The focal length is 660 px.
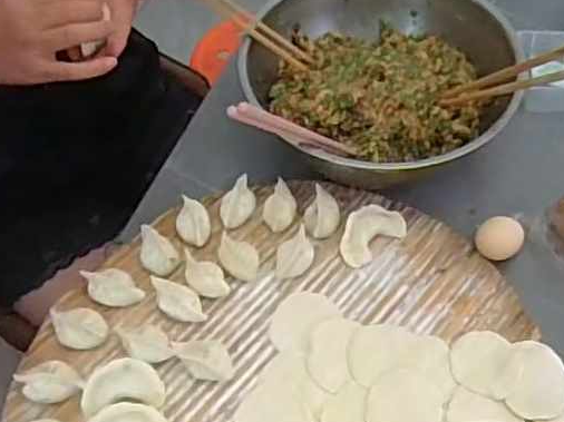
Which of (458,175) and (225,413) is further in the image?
(458,175)

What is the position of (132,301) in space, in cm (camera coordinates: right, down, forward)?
(-12.4, 7.8, 58.4)

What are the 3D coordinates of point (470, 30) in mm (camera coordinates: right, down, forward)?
(209, -199, 721)

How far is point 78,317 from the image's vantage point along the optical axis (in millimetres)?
560

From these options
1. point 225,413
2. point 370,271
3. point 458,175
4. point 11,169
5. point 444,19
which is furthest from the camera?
point 11,169

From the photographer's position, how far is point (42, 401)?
54.5 centimetres

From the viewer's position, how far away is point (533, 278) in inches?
23.33

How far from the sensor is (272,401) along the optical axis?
1.729 feet

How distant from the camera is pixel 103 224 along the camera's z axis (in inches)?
35.44

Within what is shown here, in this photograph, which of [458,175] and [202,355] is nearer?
[202,355]

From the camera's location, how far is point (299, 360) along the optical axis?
1.786 feet

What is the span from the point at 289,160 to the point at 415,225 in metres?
0.168

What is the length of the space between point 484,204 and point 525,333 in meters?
0.158

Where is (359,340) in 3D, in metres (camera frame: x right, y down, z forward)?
(0.066, 0.110, 0.552)

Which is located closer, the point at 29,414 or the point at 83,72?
the point at 29,414

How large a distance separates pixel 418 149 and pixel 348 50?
13.2 cm

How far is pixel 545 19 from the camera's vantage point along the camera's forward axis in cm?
81.4

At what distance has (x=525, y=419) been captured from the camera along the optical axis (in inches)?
19.39

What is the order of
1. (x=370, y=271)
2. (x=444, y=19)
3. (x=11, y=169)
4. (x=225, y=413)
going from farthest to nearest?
(x=11, y=169) → (x=444, y=19) → (x=370, y=271) → (x=225, y=413)

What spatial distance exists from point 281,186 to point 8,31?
0.803 ft

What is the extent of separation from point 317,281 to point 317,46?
0.276 metres

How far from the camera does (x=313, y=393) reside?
525 mm

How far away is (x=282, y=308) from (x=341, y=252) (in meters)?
0.076
